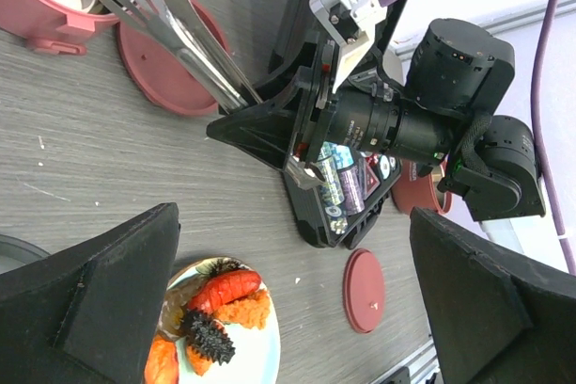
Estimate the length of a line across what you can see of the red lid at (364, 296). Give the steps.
Actual size ~ 13.9 cm
Opposite edges: (364, 249), (364, 332)
Size in pixels = 332 - 249 = 83 px
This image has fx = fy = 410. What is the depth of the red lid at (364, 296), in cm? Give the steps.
Distance = focal length * actual size / size in pixels = 410 * 13.9 / 83 = 68.7 cm
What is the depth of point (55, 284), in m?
0.075
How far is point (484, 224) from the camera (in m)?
0.349
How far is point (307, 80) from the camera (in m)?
0.295
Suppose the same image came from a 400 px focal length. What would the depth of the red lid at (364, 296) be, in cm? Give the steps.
Distance = focal length * actual size / size in pixels = 400 * 13.9 / 83 = 67.0 cm
